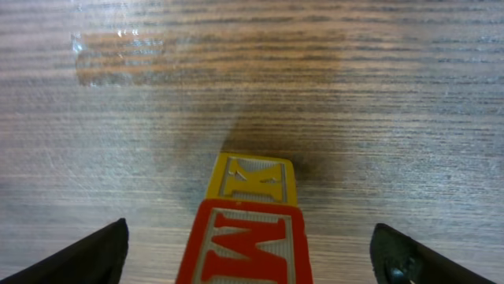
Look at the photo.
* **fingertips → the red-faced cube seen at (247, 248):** 33 millimetres
